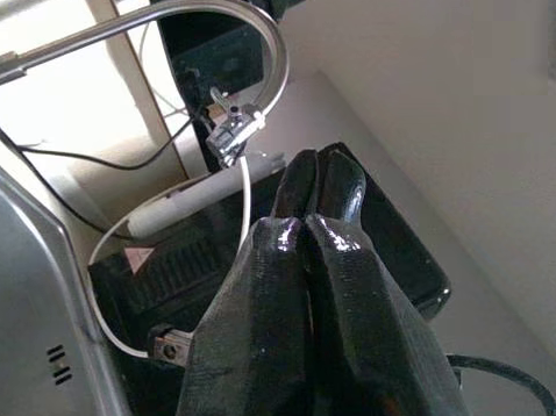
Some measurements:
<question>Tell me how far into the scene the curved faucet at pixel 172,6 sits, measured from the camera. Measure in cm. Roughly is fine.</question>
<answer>about 47 centimeters</answer>
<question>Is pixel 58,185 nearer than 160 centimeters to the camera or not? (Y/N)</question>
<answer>Y</answer>
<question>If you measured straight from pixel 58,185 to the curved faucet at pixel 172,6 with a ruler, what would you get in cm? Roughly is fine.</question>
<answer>about 37 centimeters</answer>
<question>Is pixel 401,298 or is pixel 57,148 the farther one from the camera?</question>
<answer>pixel 57,148</answer>
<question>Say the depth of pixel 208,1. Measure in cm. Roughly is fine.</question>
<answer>about 47 centimeters</answer>
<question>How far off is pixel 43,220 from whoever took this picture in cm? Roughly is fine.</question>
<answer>about 60 centimeters</answer>
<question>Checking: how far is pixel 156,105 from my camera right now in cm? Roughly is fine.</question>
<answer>about 67 centimeters</answer>
